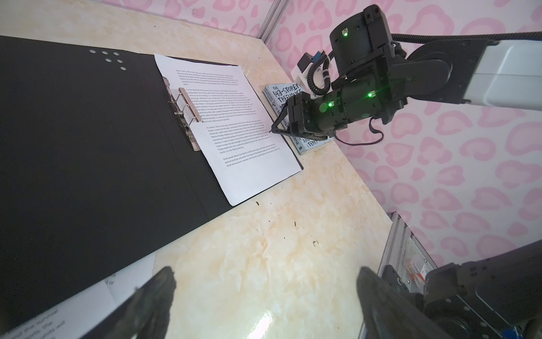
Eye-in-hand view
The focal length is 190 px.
Determine the axial distance between the fingertips and the sheet seen at (249,156). Report lengths in inches. -> roughly 10.8 in
L/R offset to the folder seen at (110,186) from the tips, in inches? -> left by 6.9 in
Which side would I find the sheet seen at (249,156) on relative to my fingers, left or right? -> left
